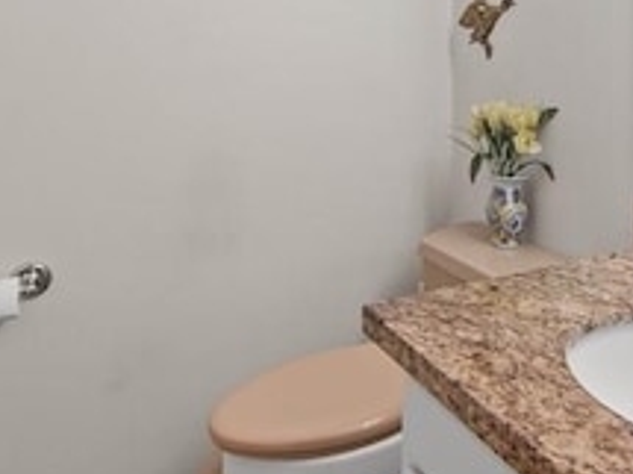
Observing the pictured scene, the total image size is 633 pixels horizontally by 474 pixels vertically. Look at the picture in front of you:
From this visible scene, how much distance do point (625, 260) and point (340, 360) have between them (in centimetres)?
73

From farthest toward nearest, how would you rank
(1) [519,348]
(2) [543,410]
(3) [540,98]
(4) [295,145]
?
(4) [295,145], (3) [540,98], (1) [519,348], (2) [543,410]

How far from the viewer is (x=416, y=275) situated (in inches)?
81.0

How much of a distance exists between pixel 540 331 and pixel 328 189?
1.09 metres

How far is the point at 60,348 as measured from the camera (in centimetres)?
182

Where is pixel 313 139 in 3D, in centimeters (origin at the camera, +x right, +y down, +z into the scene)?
(1, -27, 189)

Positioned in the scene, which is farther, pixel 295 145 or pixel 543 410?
pixel 295 145

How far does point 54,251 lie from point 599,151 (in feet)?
4.01

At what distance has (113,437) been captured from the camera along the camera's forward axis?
6.26ft

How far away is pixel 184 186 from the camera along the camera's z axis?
6.00ft

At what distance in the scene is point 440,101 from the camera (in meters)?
1.97

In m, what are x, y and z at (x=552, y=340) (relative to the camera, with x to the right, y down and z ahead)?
(0.31, 0.13, 0.88)

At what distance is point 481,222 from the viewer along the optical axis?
1.92 metres

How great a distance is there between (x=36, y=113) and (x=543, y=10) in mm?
1153

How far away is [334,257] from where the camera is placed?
198 centimetres

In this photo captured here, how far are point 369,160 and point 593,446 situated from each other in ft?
4.53

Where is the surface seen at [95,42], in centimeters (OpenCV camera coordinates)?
(-47, -45, 170)

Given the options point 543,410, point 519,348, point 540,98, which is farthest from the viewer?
point 540,98

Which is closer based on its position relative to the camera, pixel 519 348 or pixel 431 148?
pixel 519 348

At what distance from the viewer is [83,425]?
1.88m

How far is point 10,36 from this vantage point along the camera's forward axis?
65.2 inches

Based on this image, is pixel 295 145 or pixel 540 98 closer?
pixel 540 98

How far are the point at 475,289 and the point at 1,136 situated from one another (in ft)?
3.69
